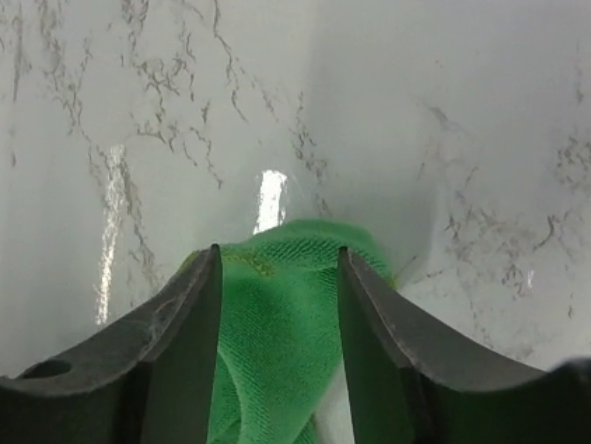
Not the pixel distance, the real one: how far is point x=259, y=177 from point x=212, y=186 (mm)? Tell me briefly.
distance from point x=259, y=177 to point x=212, y=186 is roughly 25 mm

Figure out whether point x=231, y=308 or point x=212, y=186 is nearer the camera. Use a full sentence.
In this photo, of point x=212, y=186 and point x=231, y=308, the one closer to the camera is point x=231, y=308.

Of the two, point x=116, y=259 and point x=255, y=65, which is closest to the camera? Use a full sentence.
When point x=116, y=259 and point x=255, y=65 are compared by distance to the camera, the closer is point x=255, y=65.

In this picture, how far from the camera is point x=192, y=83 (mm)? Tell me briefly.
The photo places point x=192, y=83 at a depth of 251 mm.

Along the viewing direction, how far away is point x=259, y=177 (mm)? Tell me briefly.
Looking through the camera, point x=259, y=177 is about 246 mm away.

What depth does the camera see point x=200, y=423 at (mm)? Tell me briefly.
Along the camera's viewing axis, point x=200, y=423 is 117 mm out.

